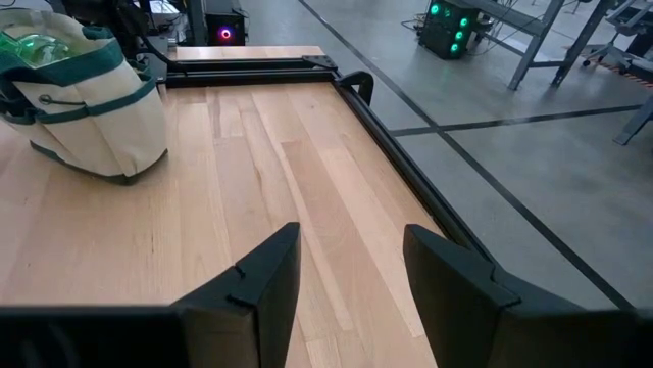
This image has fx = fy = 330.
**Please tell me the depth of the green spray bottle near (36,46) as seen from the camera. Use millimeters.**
About 315 mm

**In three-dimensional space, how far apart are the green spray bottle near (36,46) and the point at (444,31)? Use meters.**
About 3.655 m

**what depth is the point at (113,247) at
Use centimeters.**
About 32.3 cm

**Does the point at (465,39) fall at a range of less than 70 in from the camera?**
No

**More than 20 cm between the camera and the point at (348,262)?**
Yes

